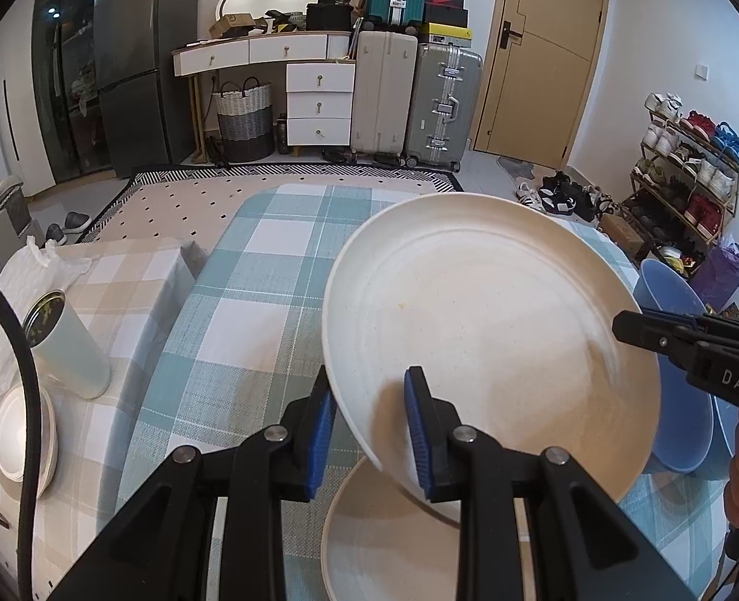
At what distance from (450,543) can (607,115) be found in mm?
3129

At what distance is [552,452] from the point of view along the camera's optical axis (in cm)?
6.6

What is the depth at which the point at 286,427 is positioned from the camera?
0.082m

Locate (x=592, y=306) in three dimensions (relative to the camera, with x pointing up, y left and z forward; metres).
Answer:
(-0.005, -0.157, 0.177)

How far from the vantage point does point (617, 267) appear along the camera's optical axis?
19.88 inches

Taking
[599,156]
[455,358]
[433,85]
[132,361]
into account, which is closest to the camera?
[455,358]

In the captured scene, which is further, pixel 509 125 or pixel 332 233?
pixel 509 125

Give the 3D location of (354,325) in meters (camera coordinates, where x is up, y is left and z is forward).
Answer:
(-0.012, 0.007, 0.150)

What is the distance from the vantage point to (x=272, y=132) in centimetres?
181.0

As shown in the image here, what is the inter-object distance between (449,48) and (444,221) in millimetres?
1820

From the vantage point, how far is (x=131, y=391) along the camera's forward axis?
363 millimetres

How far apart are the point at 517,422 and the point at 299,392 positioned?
0.204 m

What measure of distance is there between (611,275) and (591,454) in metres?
0.126

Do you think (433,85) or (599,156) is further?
(599,156)

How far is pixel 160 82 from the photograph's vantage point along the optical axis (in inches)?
48.85

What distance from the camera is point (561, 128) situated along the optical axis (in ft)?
6.780

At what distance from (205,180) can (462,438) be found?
201.3 centimetres

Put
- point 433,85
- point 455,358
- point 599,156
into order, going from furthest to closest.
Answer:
point 599,156 > point 433,85 > point 455,358

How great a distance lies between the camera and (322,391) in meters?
0.104

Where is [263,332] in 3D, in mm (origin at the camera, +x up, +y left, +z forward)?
(-35, 117, 327)

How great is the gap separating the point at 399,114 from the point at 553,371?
1845 mm

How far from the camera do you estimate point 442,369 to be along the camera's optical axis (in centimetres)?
15.7
